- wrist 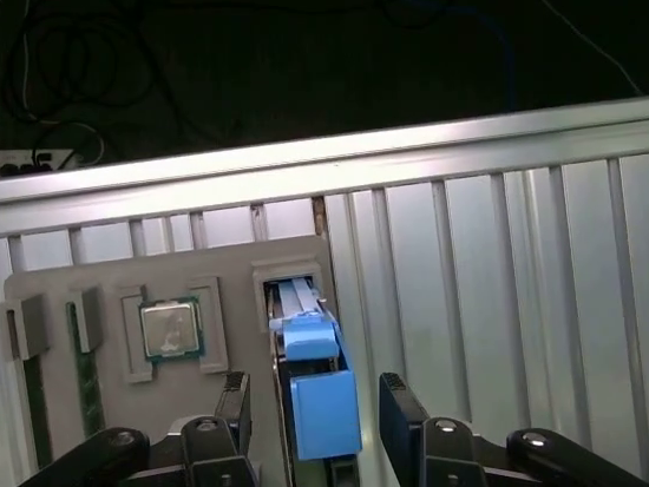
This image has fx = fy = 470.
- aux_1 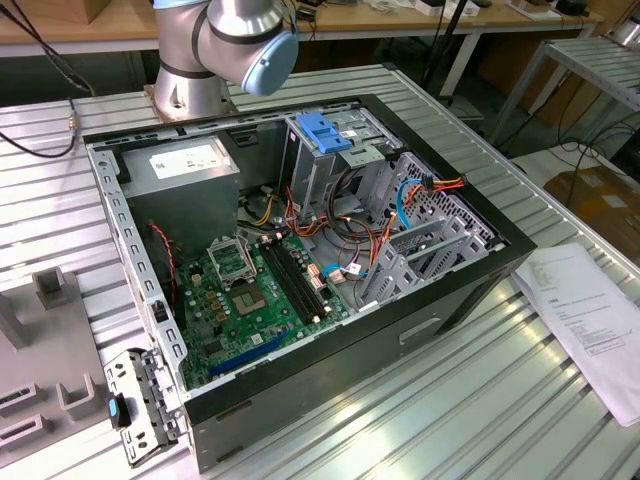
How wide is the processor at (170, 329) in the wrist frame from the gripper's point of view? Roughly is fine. Around 0.04 meters across.
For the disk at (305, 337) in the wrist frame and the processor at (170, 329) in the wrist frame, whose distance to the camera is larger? The processor lies farther out.
